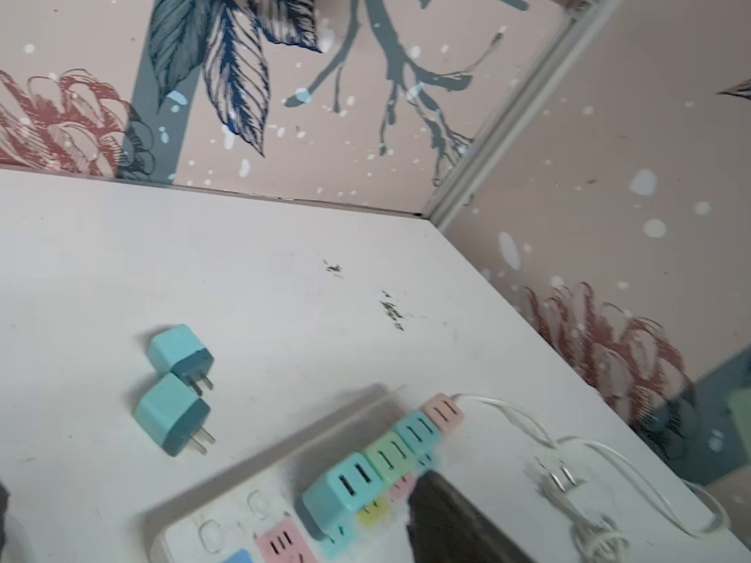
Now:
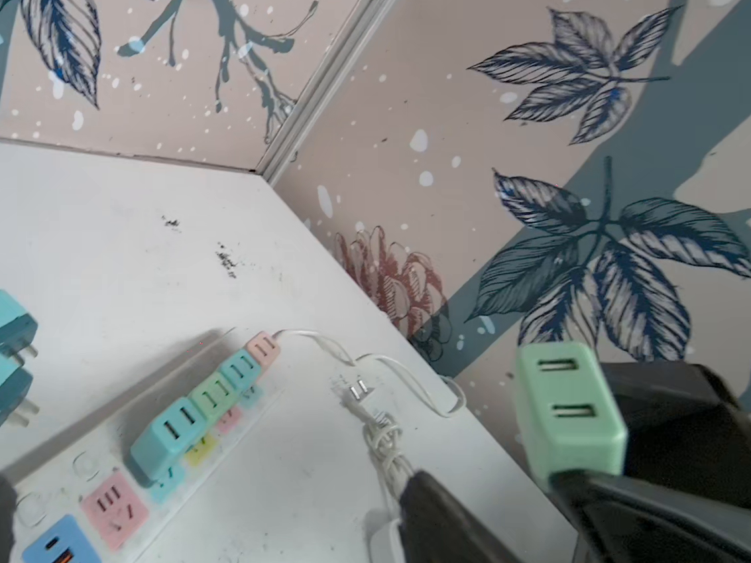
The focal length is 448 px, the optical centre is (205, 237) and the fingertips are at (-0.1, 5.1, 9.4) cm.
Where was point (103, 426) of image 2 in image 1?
[274, 467]
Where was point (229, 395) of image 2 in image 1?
[406, 459]
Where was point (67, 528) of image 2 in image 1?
[243, 562]
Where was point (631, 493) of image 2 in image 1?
out of view
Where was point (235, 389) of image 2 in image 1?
[412, 453]
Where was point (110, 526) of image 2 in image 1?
out of view
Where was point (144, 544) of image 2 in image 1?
out of view
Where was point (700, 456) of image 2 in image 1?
out of view
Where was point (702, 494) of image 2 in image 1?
out of view
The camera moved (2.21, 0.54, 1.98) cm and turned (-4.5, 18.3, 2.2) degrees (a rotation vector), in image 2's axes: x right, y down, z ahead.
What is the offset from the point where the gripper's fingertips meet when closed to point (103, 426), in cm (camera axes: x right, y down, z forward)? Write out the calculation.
Same point in image 1: (274, 467)
Lens distortion: small
With the camera's turn undone = (274, 467) rotated by (4.5, -18.3, -2.2) degrees = (138, 424)
Parallax in x = 138 − 103 = 35 px
Pixels from centre = 138 − 205 = -67 px
Depth = (focal length × move right − pixels from centre × move ahead) / parallax = (448 × 2.21 − (-67) × 1.98) / 35 = (990.08 − (-132.66)) / 35 = 1122.74 / 35 = 32.1 cm
Right of the camera ≈ -7.3 cm
Down from the camera ≈ 12.6 cm
Offset = (right, down, depth) − fingertips = (-7.3, 12.6, 32.1) − (-0.1, 5.1, 9.4) = (-7.2, 7.5, 22.7) cm
Between the fingers? no
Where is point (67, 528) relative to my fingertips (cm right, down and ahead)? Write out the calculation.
Same point in image 1: (243, 562)
Lens distortion: small
With the camera's turn undone = (243, 562) rotated by (4.5, -18.3, -2.2) degrees = (111, 518)
Parallax in x = 111 − 67 = 44 px
Pixels from centre = 111 − 205 = -94 px
Depth = (focal length × move right − pixels from centre × move ahead) / parallax = (448 × 2.21 − (-94) × 1.98) / 44 = (990.08 − (-186.12)) / 44 = 1176.2 / 44 = 26.7 cm
Right of the camera ≈ -8.3 cm
Down from the camera ≈ 16.2 cm
Offset = (right, down, depth) − fingertips = (-8.3, 16.2, 26.7) − (-0.1, 5.1, 9.4) = (-8.2, 11.1, 17.3) cm
Between the fingers? no
